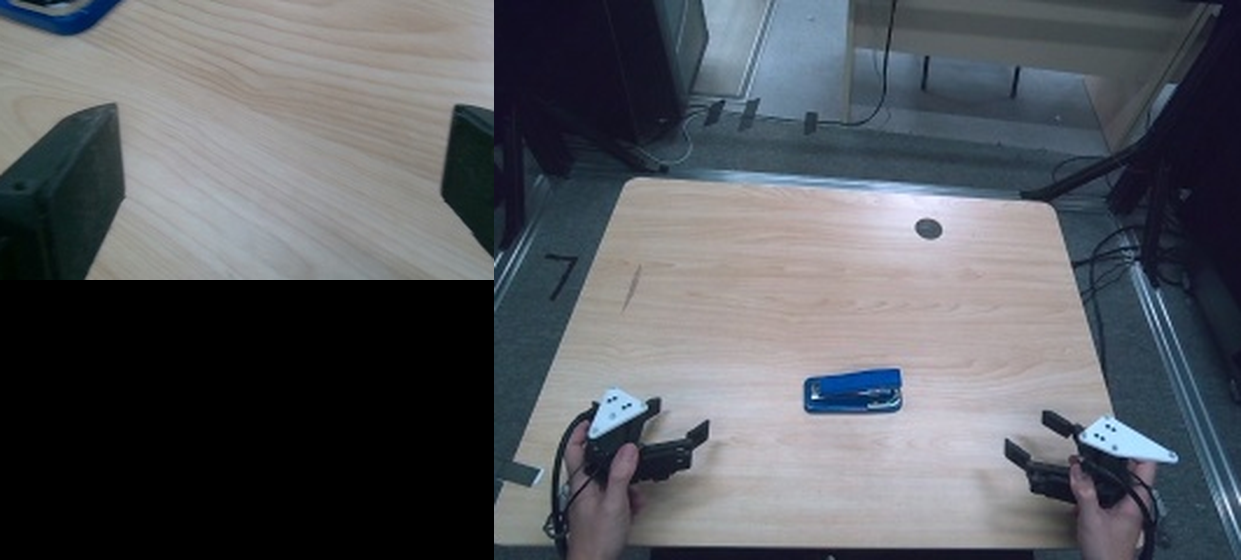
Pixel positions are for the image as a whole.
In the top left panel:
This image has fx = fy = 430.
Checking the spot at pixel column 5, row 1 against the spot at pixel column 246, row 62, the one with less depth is the spot at pixel column 246, row 62.
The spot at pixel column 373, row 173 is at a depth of 148 millimeters.
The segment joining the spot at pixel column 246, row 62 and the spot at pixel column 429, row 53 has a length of 78 millimeters.
